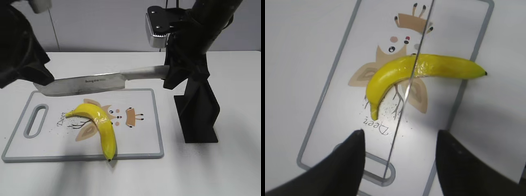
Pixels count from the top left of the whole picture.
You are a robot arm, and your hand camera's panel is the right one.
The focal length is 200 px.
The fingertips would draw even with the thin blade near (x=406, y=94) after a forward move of 0.203m.
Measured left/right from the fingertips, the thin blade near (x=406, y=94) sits 0.013m to the right.
